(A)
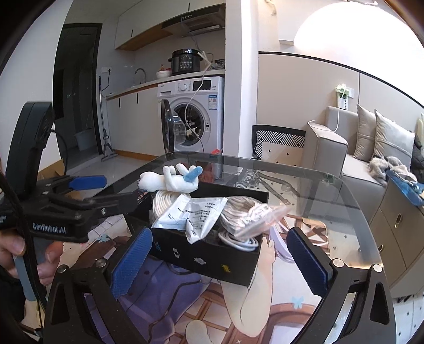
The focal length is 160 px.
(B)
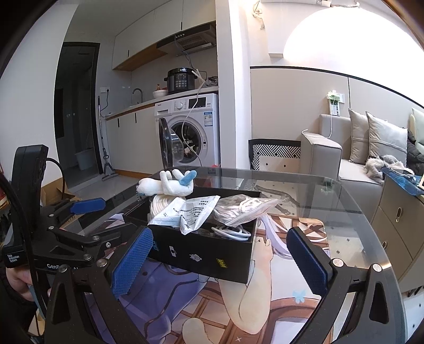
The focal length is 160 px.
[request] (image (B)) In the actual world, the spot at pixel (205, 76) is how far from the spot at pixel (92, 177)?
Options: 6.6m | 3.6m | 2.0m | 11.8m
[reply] 2.0m
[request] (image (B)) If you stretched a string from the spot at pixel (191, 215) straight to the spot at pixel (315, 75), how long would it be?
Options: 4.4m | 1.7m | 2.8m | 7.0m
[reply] 1.7m
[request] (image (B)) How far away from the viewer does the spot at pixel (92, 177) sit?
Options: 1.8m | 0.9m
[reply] 1.8m
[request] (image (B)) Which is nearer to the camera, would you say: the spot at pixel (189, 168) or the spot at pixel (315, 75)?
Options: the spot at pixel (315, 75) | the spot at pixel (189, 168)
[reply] the spot at pixel (189, 168)
